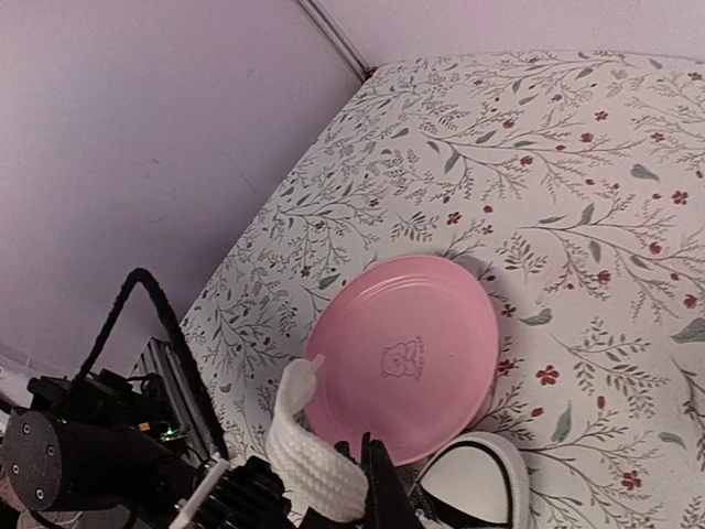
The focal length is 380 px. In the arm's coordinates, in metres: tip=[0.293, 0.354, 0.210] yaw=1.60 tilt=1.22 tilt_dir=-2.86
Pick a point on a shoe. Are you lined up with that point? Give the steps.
Shoe: pixel (474, 485)
Going straight down, the gripper lands at: (506, 480)
Error right in the picture ~ -0.021 m
Error up in the picture ~ 0.002 m
Picture right, in the arm's axes = (cos(yaw), sin(yaw)) = (cos(1.60), sin(1.60)) = (-0.029, 1.000)
Picture up, in the arm's axes = (-sin(yaw), cos(yaw)) = (-1.000, -0.029)
Move = error right * picture right + error up * picture up = -0.021 * (-0.029, 1.000) + 0.002 * (-1.000, -0.029) = (-0.001, -0.021) m
Goal = tip + move = (0.293, 0.354) + (-0.001, -0.021) = (0.292, 0.333) m
Length of the move = sqrt((-0.001)**2 + (-0.021)**2) = 0.021 m
Lined up (within 0.02 m)? 0.021 >= 0.02, so no
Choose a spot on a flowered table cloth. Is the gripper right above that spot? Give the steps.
Flowered table cloth: pixel (544, 170)
Going straight down, the gripper lands at: (506, 480)
Error right in the picture ~ 0.106 m
Error up in the picture ~ 0.277 m
Picture right, in the arm's axes = (cos(yaw), sin(yaw)) = (cos(1.60), sin(1.60)) = (-0.029, 1.000)
Picture up, in the arm's axes = (-sin(yaw), cos(yaw)) = (-1.000, -0.029)
Move = error right * picture right + error up * picture up = 0.106 * (-0.029, 1.000) + 0.277 * (-1.000, -0.029) = (-0.280, 0.098) m
Goal = tip + move = (0.293, 0.354) + (-0.280, 0.098) = (0.013, 0.452) m
Length of the move = sqrt((-0.280)**2 + 0.098**2) = 0.297 m
Lined up (within 0.02 m)? 0.297 >= 0.02, so no
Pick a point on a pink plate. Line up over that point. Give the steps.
Pink plate: pixel (408, 336)
Going straight down, the gripper lands at: (506, 480)
Error right in the picture ~ -0.074 m
Error up in the picture ~ 0.146 m
Picture right, in the arm's axes = (cos(yaw), sin(yaw)) = (cos(1.60), sin(1.60)) = (-0.029, 1.000)
Picture up, in the arm's axes = (-sin(yaw), cos(yaw)) = (-1.000, -0.029)
Move = error right * picture right + error up * picture up = -0.074 * (-0.029, 1.000) + 0.146 * (-1.000, -0.029) = (-0.144, -0.078) m
Goal = tip + move = (0.293, 0.354) + (-0.144, -0.078) = (0.149, 0.276) m
Length of the move = sqrt((-0.144)**2 + (-0.078)**2) = 0.164 m
Lined up before moving (within 0.02 m)? 0.164 >= 0.02, so no
